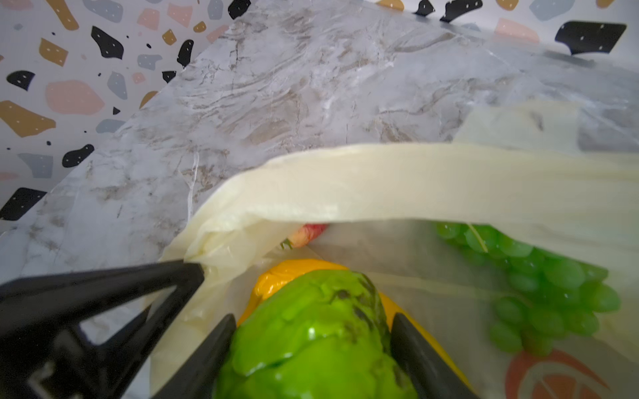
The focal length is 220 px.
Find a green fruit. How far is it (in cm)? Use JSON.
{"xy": [504, 335], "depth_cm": 16.6}
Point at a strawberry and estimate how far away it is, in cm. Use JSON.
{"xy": [309, 231], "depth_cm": 20.2}
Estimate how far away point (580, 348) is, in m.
0.163
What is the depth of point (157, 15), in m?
0.369
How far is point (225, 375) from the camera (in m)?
0.069
